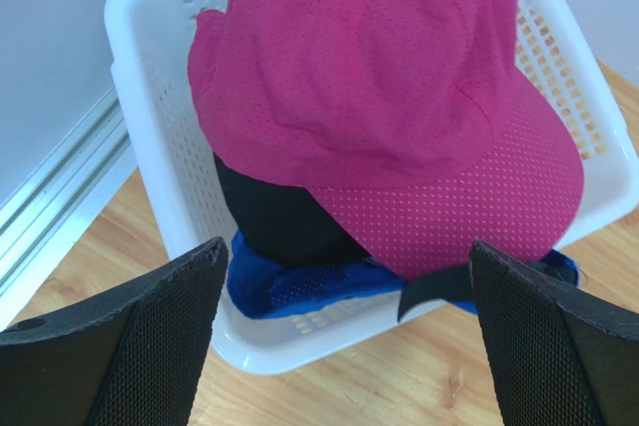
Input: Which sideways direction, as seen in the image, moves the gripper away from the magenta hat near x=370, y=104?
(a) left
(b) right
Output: (a)
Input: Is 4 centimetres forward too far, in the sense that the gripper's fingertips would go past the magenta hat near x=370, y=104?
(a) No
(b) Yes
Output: (a)
